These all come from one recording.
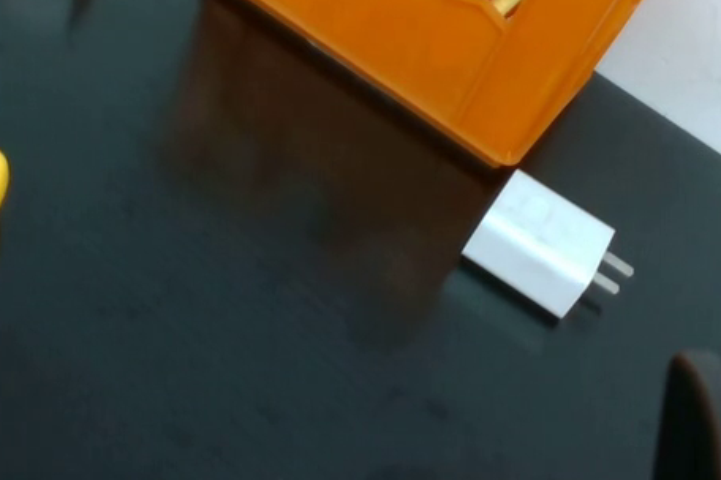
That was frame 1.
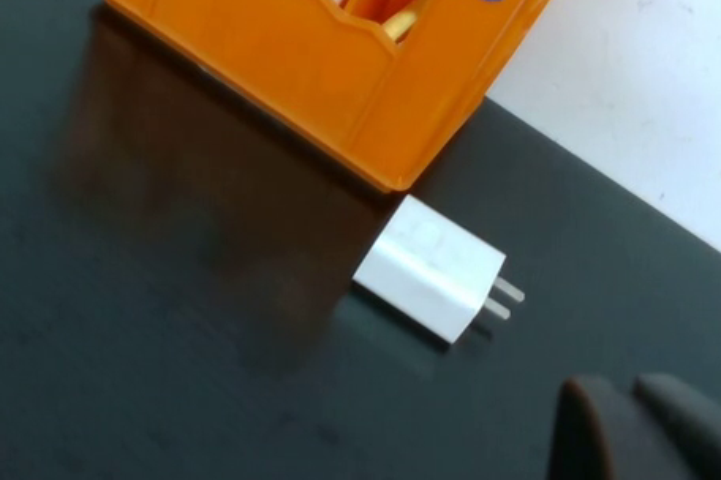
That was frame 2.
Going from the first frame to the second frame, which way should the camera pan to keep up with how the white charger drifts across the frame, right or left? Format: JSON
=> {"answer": "left"}
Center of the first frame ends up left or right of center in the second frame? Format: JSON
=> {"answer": "left"}
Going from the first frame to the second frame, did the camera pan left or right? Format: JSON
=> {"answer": "right"}
